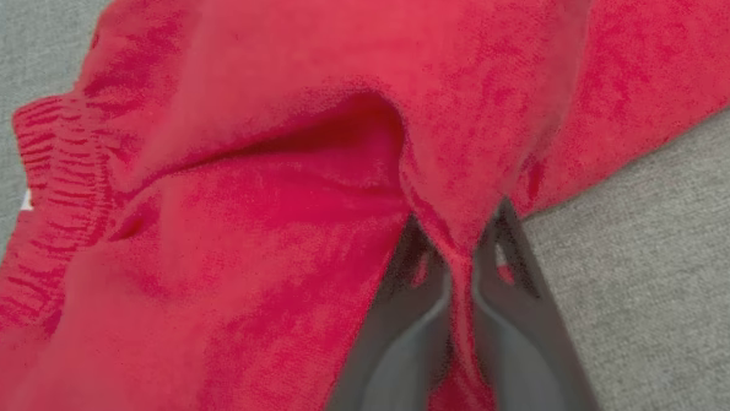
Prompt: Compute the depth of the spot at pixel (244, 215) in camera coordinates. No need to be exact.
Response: 0.11 m

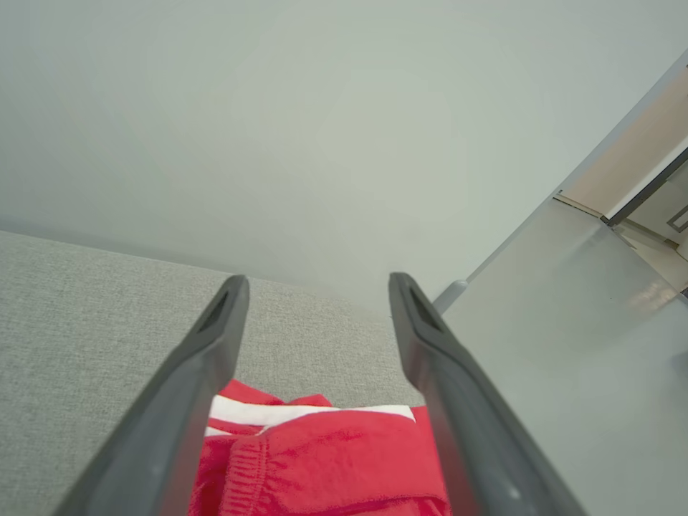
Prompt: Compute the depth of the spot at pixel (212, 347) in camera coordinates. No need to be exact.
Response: 0.08 m

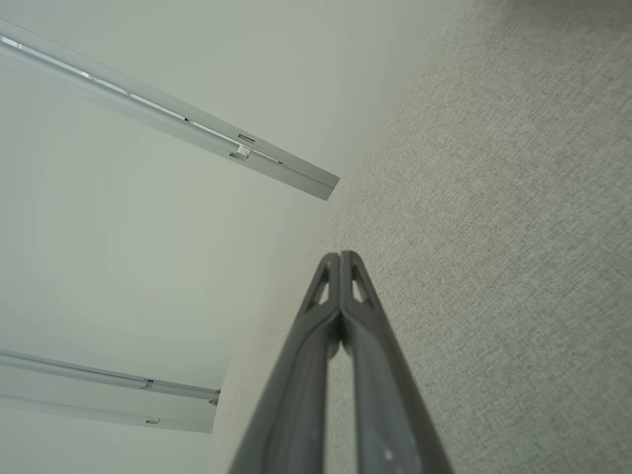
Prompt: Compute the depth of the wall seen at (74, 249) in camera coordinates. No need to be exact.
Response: 0.85 m

